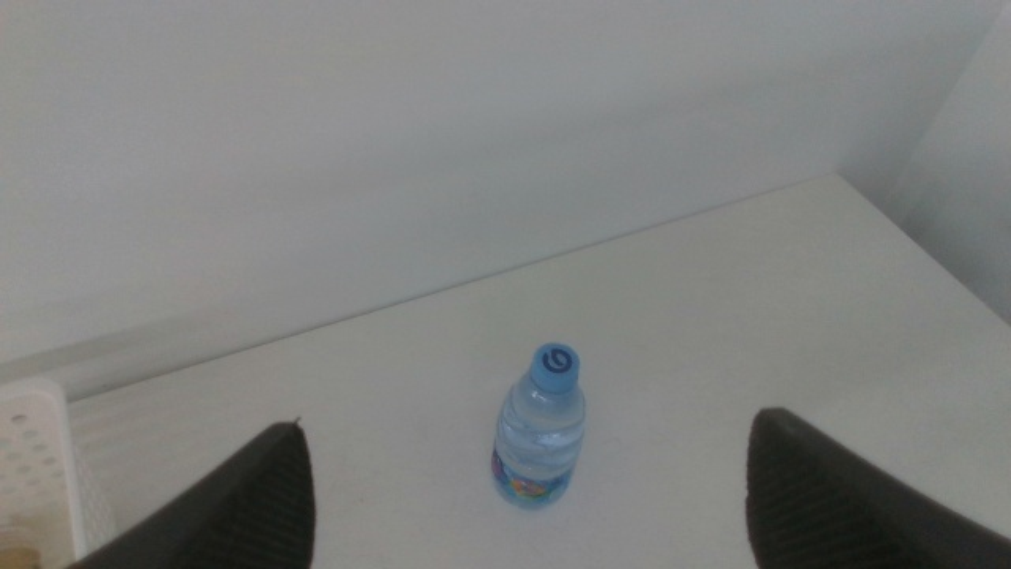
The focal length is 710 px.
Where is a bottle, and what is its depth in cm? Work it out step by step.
Location: (539, 425)
Edges: (498, 415), (583, 433)
Span in pixels = √((583 - 498)² + (433 - 415)²) = 87 px
Physical span ≈ 6.0 cm
Distance from the camera = focal length · physical span / span in pixels = 710 · 6.0 / 87 = 49.0 cm
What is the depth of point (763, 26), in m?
0.648
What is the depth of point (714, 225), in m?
0.816
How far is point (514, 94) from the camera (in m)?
0.576
